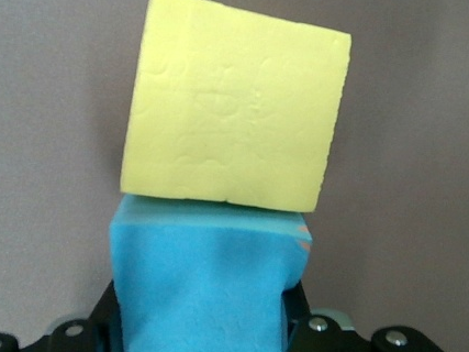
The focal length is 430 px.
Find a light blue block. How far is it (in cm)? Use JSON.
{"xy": [204, 271], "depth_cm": 12.5}
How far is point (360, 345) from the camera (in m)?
0.11
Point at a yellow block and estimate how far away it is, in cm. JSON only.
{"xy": [236, 95], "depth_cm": 12.5}
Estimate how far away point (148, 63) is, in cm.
11.7
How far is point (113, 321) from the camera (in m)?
0.12
